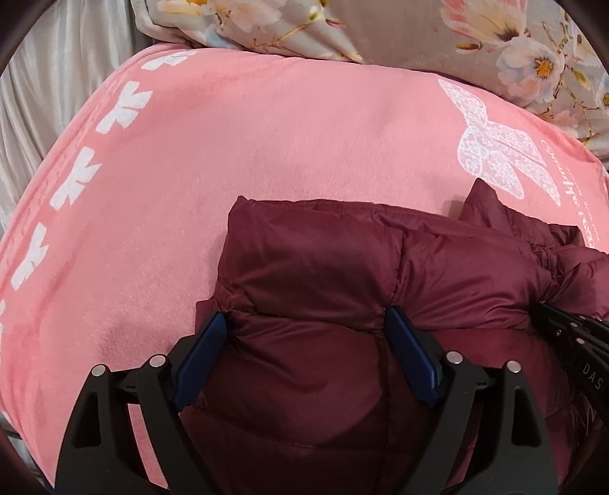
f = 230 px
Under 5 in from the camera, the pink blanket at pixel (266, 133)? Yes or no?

no

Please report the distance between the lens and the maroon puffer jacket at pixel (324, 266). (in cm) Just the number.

10

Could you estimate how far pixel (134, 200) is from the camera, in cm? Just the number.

20

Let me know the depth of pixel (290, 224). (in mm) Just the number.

106

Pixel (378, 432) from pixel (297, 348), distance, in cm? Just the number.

6

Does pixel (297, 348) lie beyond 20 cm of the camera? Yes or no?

no

